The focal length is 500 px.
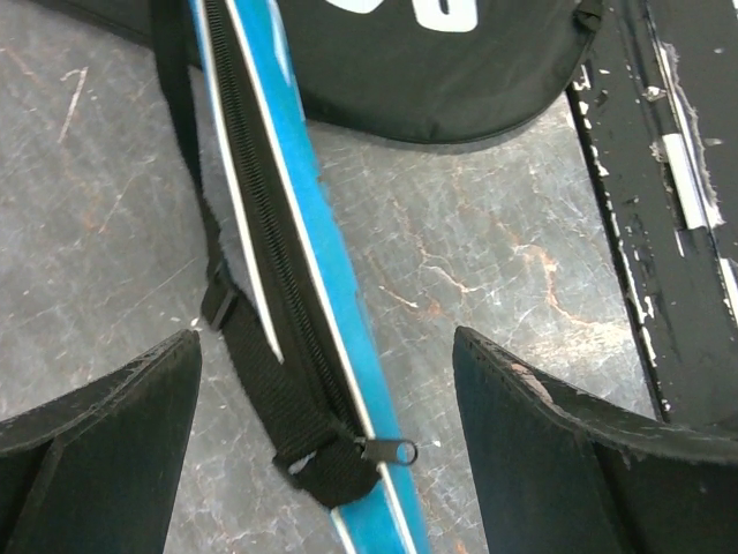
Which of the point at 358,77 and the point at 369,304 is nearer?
the point at 358,77

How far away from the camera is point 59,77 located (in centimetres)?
41.7

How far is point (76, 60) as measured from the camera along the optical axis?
41.5cm

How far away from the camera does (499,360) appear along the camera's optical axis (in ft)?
0.385

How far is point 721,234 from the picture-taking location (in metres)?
0.371

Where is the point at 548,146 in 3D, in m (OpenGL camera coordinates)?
(0.133, 0.098, -0.383)

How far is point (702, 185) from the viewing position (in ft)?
1.217

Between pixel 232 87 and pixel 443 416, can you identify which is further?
pixel 443 416

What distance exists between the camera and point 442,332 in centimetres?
39.5

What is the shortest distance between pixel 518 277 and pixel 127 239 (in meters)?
0.324

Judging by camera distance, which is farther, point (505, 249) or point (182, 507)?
point (182, 507)

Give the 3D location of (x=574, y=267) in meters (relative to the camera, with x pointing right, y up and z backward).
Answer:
(0.153, 0.007, -0.384)

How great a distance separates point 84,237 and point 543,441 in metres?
0.439

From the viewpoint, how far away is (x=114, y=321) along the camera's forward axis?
420 millimetres

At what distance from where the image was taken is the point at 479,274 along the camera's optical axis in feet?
1.281

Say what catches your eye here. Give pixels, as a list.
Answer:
- black strap [273, 392]

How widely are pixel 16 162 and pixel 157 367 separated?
43.3 cm

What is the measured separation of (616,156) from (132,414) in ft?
1.254
